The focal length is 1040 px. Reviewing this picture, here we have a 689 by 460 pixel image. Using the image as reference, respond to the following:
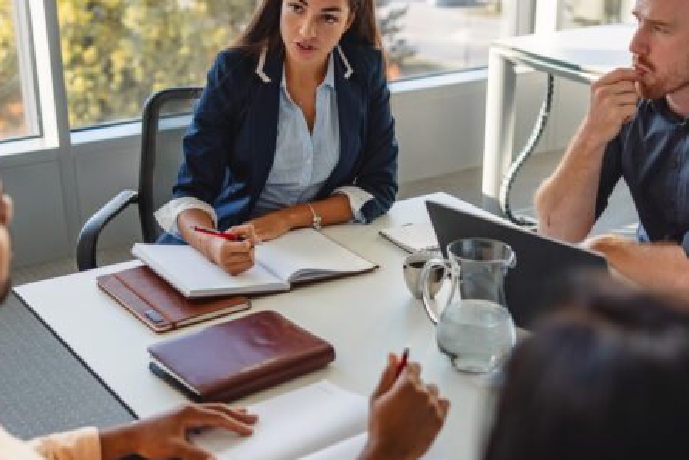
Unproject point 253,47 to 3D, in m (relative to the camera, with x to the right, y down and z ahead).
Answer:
(-0.21, -0.42, 2.44)

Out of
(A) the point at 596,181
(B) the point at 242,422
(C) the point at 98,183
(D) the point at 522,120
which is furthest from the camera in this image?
(D) the point at 522,120

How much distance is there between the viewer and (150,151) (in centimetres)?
250

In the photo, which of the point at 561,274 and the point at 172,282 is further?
the point at 172,282

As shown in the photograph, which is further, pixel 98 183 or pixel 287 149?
pixel 98 183

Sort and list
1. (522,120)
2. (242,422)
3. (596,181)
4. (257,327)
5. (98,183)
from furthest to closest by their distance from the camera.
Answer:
(522,120) > (98,183) > (596,181) > (257,327) > (242,422)

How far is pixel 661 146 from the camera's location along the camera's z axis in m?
2.22

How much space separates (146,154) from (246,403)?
1116mm

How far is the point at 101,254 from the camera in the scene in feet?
12.8

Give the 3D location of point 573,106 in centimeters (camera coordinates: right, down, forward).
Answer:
(113, -61, 506)

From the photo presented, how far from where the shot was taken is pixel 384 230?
2.24m

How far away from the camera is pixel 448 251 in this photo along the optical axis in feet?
5.59

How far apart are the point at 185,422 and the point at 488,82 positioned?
3027mm

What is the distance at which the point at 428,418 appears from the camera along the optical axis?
1.29m

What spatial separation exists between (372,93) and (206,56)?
172 cm

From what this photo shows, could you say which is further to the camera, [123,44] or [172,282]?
[123,44]

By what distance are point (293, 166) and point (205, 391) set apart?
3.38 ft

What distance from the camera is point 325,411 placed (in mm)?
1474

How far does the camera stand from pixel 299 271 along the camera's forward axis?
1.95 meters

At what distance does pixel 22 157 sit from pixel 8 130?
18 centimetres

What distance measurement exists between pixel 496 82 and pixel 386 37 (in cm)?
67

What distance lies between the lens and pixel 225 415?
4.73 feet

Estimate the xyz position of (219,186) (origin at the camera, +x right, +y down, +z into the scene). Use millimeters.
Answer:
(-291, -101, 2467)
